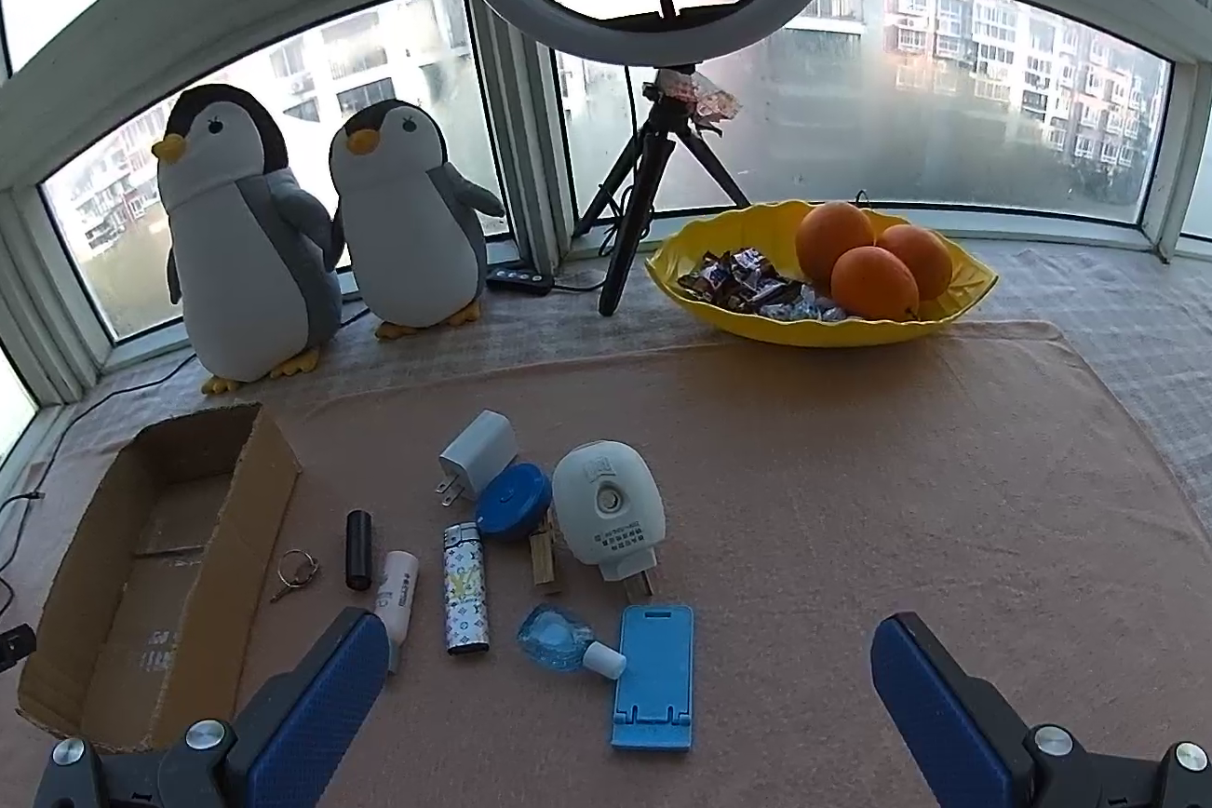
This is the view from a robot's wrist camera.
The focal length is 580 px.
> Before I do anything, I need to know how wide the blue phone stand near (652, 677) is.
3.5 centimeters
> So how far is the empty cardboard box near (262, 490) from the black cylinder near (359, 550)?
9.0 centimeters
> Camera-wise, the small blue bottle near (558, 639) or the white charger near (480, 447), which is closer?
the small blue bottle
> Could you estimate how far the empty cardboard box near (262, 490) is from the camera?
32.8 centimeters
